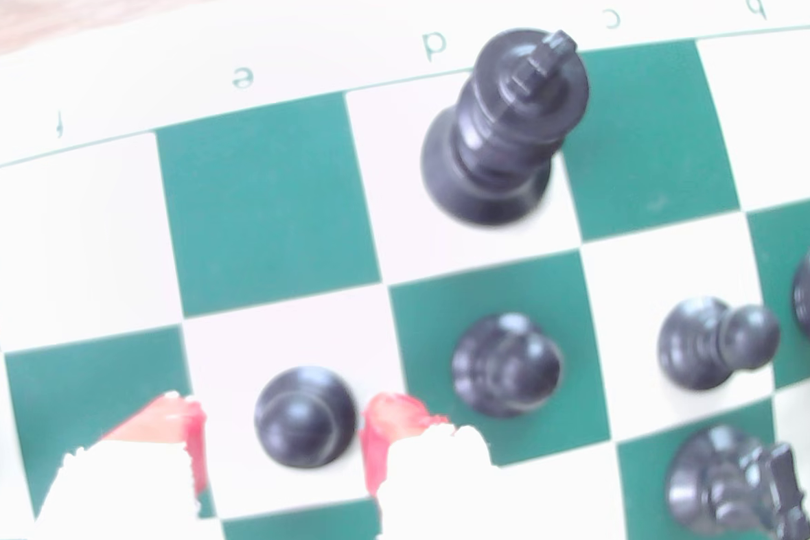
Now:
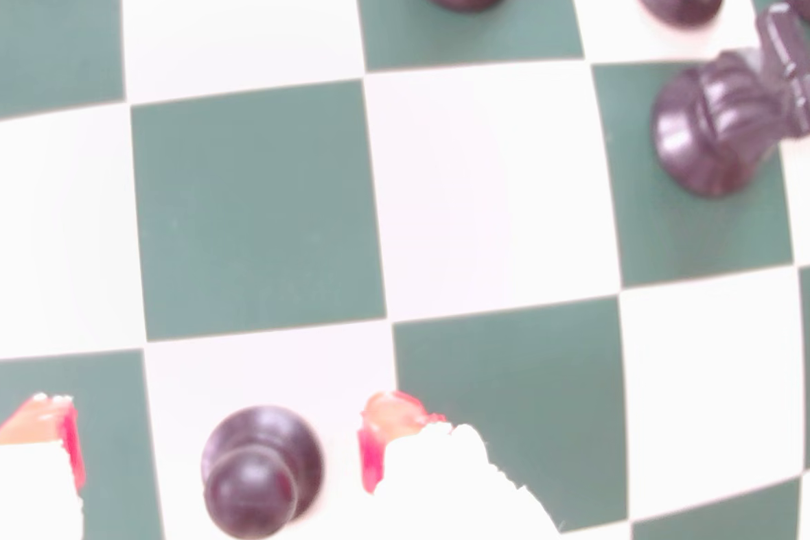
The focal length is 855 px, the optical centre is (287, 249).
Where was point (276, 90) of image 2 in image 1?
[344, 503]
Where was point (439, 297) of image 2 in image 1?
out of view
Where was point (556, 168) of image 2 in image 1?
[578, 537]
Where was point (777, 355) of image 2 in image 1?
out of view
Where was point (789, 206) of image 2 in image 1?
hidden
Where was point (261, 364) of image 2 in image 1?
out of view
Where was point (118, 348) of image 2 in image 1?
out of view
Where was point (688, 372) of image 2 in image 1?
out of view
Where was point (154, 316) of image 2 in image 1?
out of view
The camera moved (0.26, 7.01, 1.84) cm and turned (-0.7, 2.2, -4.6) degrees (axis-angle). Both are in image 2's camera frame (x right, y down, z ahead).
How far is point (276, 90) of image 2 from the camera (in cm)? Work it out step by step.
Same point in image 1: (344, 503)
Lens distortion: too large to triangulate
Estimated depth ~ 13.2 cm
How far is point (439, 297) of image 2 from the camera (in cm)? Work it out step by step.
Same point in image 1: out of view, so can't triangulate
Estimated depth ~ 12.8 cm
